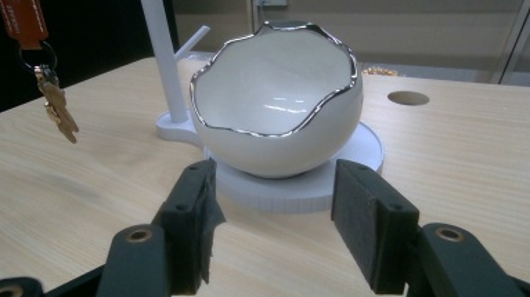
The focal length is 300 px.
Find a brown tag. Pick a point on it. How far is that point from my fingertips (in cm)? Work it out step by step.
Where the fingertips would meet: pixel (270, 180), depth ≈ 11.2 cm
Brown tag: pixel (22, 14), depth ≈ 20.9 cm
Ahead = object depth - fingertip depth = 20.9 - 11.2 = 9.7 cm
Right of the fingertips ≈ -16.6 cm
Down from the fingertips ≈ -11.1 cm
Distance = √(ahead² + right² + down²) = √(9.7² + (-16.6)² + (-11.1)²) = 22.2 cm
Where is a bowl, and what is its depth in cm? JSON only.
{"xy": [277, 96], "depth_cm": 28.3}
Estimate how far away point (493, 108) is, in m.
0.35
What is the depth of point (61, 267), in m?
0.20
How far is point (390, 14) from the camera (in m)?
1.37
